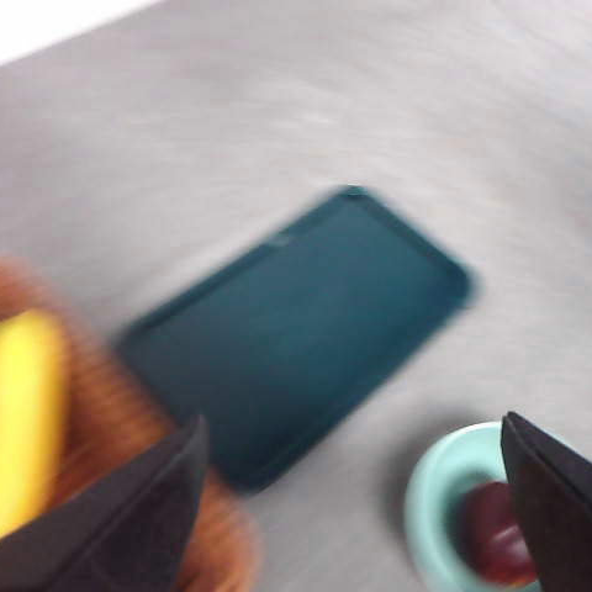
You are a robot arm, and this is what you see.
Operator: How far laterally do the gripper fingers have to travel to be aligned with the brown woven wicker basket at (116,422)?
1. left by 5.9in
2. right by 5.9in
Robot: 1
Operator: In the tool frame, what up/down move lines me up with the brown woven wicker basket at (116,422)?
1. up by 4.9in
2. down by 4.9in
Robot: 2
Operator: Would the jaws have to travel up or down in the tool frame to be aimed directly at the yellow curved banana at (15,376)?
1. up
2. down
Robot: 2
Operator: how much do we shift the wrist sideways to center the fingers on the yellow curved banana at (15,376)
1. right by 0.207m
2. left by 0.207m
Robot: 2
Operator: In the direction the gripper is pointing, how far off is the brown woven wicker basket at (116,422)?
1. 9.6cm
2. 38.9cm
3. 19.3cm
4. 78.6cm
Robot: 3
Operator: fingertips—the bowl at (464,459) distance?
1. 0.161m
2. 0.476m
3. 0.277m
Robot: 3
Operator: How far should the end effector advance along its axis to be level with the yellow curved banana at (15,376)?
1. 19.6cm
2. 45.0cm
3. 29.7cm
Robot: 1
